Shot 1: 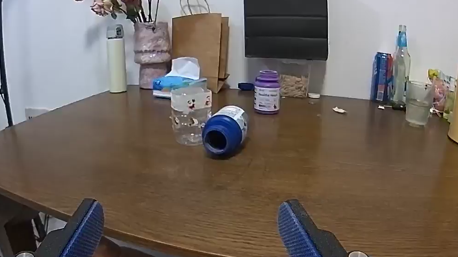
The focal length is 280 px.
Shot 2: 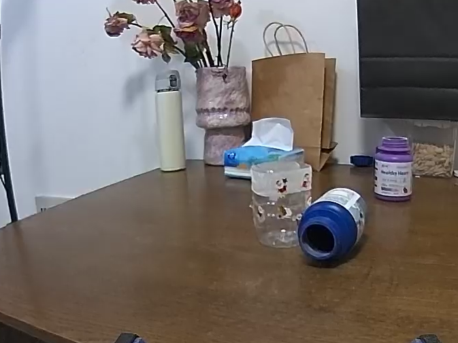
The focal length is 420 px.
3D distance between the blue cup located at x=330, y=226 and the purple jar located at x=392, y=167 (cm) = 28.2
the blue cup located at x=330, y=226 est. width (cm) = 6.1
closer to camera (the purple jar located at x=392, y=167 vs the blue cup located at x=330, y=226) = blue cup
